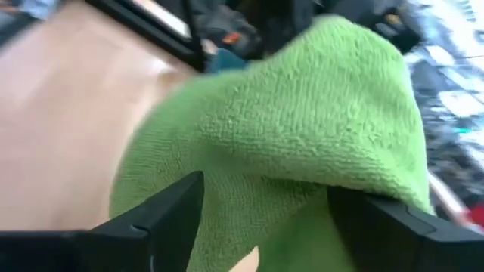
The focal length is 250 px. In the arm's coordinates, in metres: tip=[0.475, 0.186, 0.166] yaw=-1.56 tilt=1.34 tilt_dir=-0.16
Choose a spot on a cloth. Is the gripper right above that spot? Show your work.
Cloth: pixel (302, 136)
Where the gripper would land: (266, 178)
Gap right in the image ≈ -0.010 m (measured in the arm's xy plane; from this camera angle, the point appears right of the landing spot)
Gap up in the image ≈ -0.010 m (measured in the arm's xy plane; from this camera angle, the point appears above the landing spot)
Image right, in the arm's axes = (cos(yaw), sin(yaw)) = (cos(-1.56), sin(-1.56)) = (0.011, -1.000)
Image up, in the arm's axes = (-sin(yaw), cos(yaw)) = (1.000, 0.011)
Move = gap right · image right + gap up · image up = -0.010 · (0.011, -1.000) + (-0.010) · (1.000, 0.011) = (-0.010, 0.010) m
Target = tip + move = (0.475, 0.186) + (-0.010, 0.010) = (0.465, 0.196) m
Length of the move = √((-0.010)² + 0.010²) = 0.014 m
Lined up (within 0.02 m)? 0.014 < 0.02, so yes
